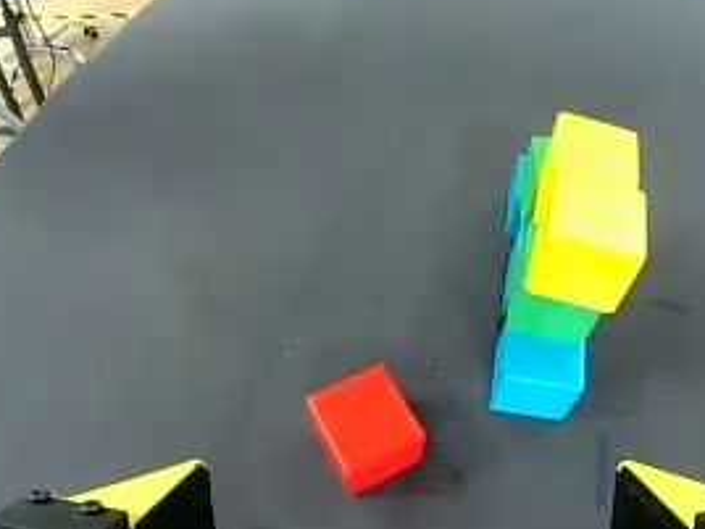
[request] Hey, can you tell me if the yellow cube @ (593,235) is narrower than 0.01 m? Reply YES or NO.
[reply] NO.
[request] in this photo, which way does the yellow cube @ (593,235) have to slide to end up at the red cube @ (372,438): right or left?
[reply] Left.
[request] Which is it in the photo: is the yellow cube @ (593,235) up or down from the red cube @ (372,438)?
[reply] Up.
